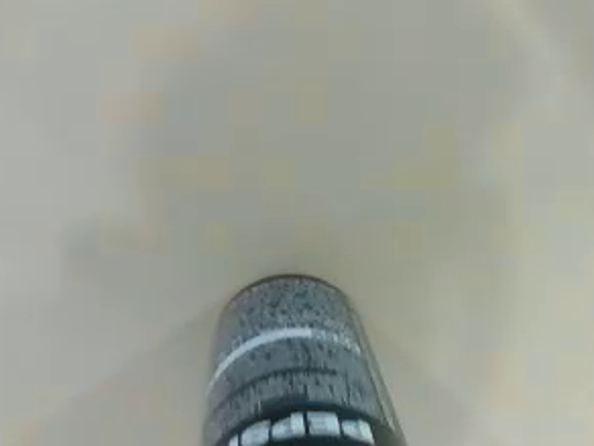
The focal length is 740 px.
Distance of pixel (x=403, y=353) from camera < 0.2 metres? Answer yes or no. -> no
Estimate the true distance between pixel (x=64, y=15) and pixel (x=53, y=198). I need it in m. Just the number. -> 0.065
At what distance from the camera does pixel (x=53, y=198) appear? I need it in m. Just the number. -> 0.254
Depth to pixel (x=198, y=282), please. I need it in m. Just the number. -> 0.266
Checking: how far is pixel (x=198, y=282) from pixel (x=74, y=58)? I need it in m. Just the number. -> 0.091
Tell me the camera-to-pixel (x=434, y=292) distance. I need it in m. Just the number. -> 0.272
